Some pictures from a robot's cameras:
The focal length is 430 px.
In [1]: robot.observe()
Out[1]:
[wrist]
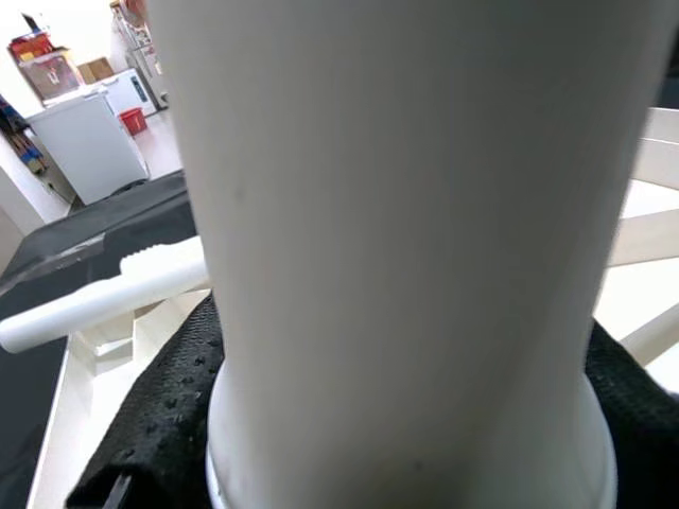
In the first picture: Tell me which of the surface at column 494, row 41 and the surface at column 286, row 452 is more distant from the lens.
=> The surface at column 286, row 452
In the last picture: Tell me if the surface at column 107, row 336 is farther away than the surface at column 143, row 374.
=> Yes
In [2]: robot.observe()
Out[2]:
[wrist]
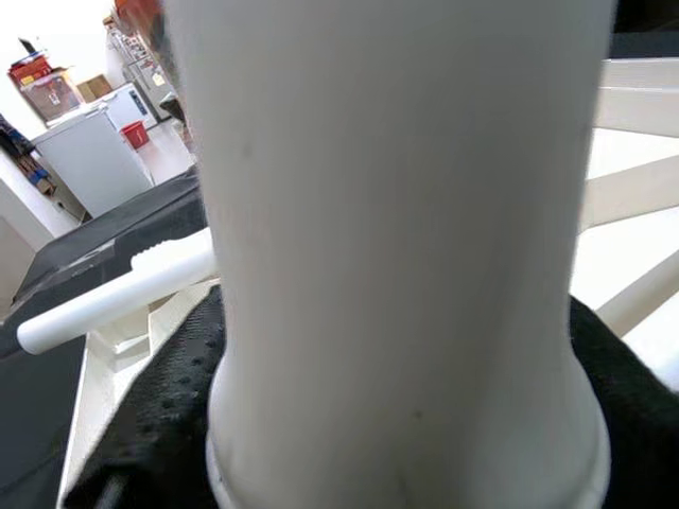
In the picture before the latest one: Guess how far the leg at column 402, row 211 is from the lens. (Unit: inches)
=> Approx. 1.8 inches
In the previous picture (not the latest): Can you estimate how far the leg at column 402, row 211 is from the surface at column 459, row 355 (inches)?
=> Approx. 0.8 inches
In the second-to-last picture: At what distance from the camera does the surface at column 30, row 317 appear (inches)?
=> Approx. 11.2 inches
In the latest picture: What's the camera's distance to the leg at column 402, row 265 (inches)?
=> Approx. 1.9 inches
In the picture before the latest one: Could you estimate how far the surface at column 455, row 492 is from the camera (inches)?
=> Approx. 2.5 inches
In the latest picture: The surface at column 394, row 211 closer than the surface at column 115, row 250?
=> Yes
